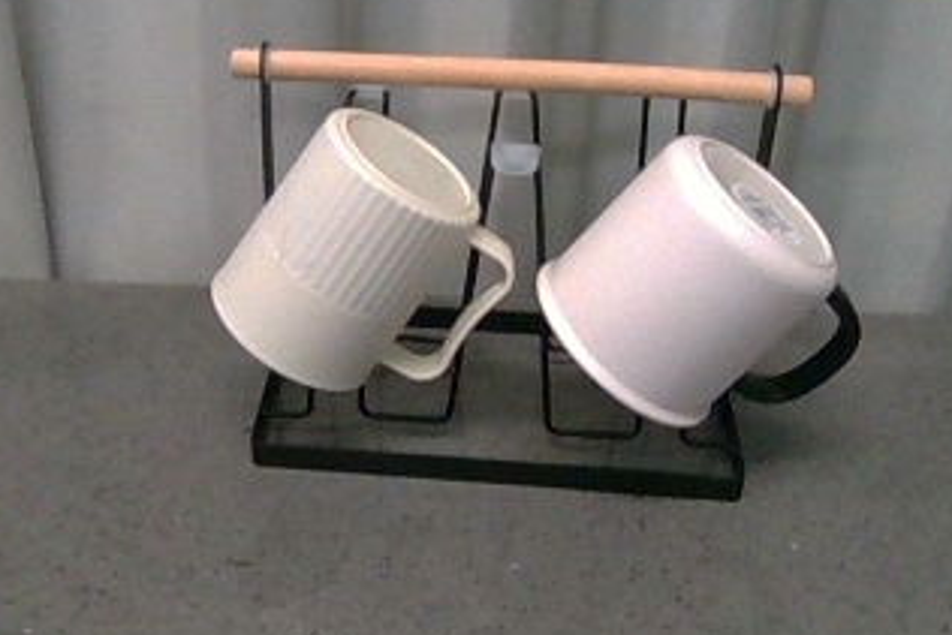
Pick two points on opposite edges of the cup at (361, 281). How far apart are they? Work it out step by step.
Physical span ~ 11.3 cm
Edges: (293, 377), (447, 162)
Span in the image = sqrt((447 - 293)**2 + (377 - 162)**2) = 264 px
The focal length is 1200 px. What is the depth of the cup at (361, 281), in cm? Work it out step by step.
Distance from the camera = focal length * physical span / span in the image = 1200 * 11.3 / 264 = 51.4 cm
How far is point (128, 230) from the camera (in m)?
0.702
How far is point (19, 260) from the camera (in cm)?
71.0
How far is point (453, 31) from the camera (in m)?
0.625
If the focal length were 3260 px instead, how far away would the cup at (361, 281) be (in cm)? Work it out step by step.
Distance from the camera = focal length * physical span / span in the image = 3260 * 11.3 / 264 = 139.5 cm
